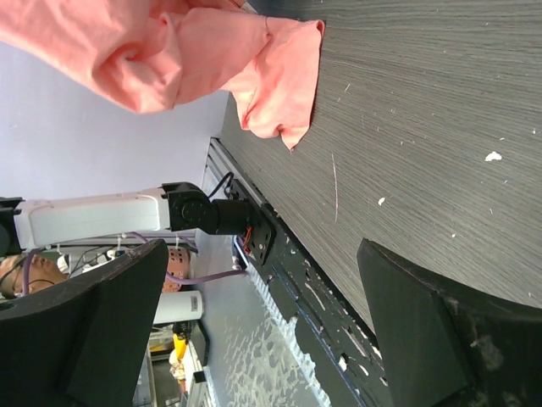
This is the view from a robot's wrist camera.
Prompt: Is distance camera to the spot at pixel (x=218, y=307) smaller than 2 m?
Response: Yes

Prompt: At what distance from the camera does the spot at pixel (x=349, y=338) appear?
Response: 0.354 m

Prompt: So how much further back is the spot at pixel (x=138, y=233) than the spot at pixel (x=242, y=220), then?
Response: 0.295 m

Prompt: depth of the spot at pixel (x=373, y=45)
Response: 0.335 m

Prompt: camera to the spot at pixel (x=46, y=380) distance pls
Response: 0.069 m

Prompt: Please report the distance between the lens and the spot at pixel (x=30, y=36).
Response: 0.353 m

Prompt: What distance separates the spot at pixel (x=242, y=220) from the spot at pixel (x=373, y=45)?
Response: 0.326 m

